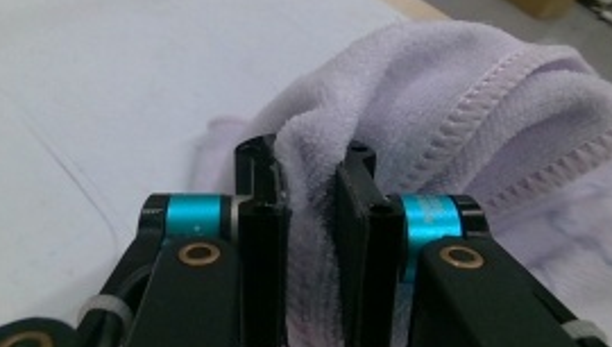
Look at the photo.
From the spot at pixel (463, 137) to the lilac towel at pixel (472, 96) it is 0.3 inches.
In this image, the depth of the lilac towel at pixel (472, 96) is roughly 4.1 inches.
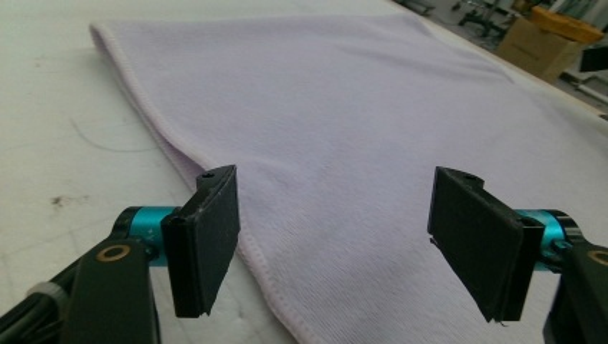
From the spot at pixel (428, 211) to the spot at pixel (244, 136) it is 4.5 inches.
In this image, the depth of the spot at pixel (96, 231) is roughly 4.8 inches.
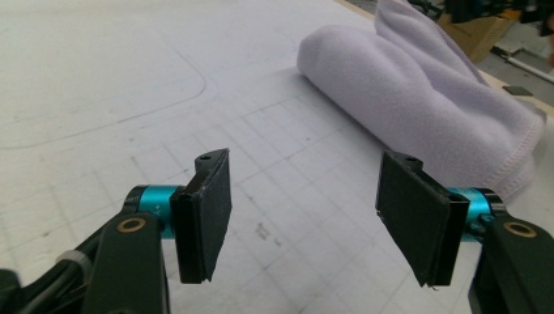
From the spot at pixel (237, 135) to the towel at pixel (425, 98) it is 5.1 inches.
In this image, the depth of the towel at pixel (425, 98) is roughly 7.4 inches.
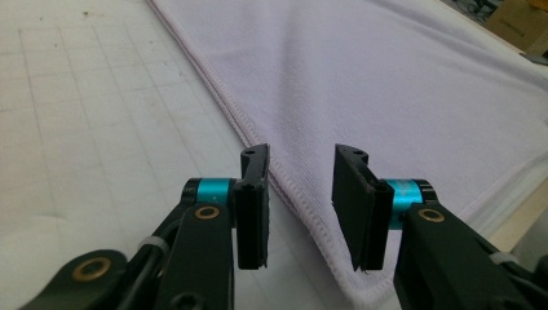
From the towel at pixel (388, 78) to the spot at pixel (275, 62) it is 4.0 inches.
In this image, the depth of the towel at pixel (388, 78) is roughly 9.6 inches.
